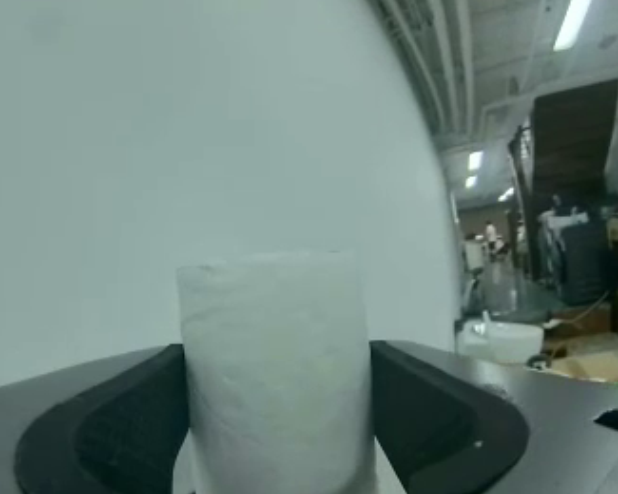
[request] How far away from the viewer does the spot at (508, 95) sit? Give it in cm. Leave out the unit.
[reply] 300.7
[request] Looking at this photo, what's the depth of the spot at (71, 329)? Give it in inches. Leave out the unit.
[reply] 4.1
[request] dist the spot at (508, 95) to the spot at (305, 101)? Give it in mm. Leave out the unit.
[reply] 4048
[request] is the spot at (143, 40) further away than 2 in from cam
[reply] yes
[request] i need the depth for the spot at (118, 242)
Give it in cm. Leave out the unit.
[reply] 12.8
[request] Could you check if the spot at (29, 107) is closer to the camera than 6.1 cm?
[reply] no
